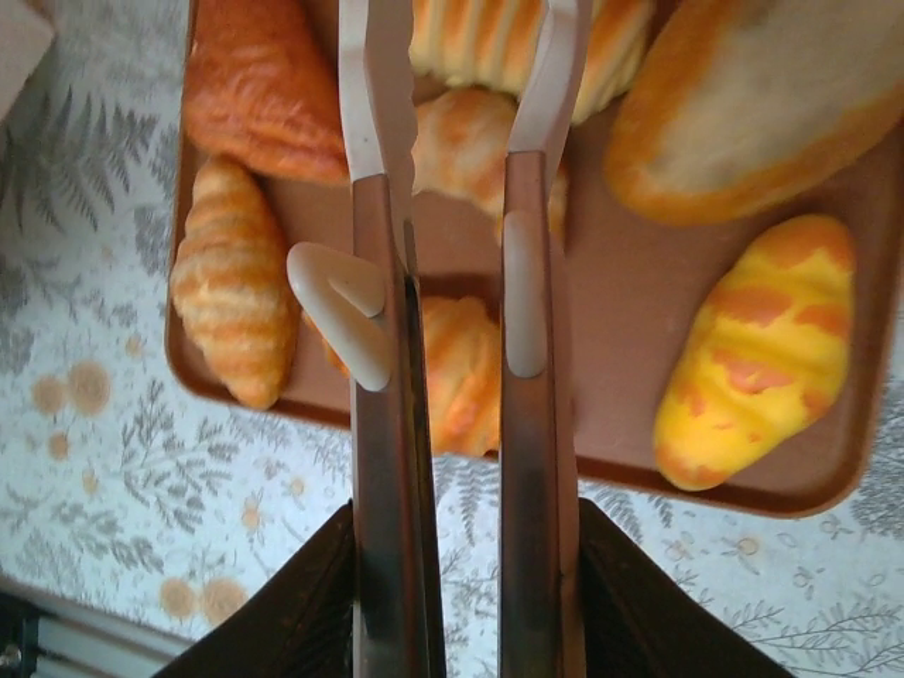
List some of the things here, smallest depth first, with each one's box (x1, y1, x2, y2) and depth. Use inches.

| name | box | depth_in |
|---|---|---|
| orange-brown pastry | [605, 0, 904, 226] | 7.9 |
| yellow bread roll | [654, 215, 855, 492] | 8.5 |
| croissant | [412, 88, 568, 237] | 9.7 |
| croissant | [410, 0, 654, 124] | 9.8 |
| croissant | [325, 297, 501, 456] | 9.9 |
| brown tray | [165, 105, 904, 518] | 10.4 |
| orange-brown pastry | [182, 0, 347, 184] | 10.8 |
| croissant | [170, 157, 299, 410] | 11.3 |

